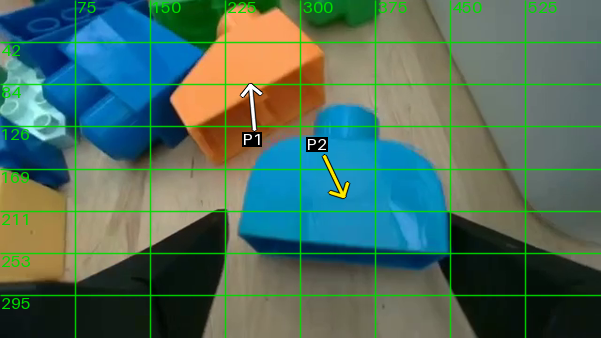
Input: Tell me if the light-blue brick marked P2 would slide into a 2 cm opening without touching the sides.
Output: no
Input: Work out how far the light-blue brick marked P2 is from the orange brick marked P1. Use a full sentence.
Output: The segment joining the light-blue brick marked P2 and the orange brick marked P1 has a length of 6.1 cm.
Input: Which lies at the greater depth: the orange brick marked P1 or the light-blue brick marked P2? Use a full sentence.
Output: From the camera's viewpoint, the farther of the orange brick marked P1 and the light-blue brick marked P2 is the orange brick.
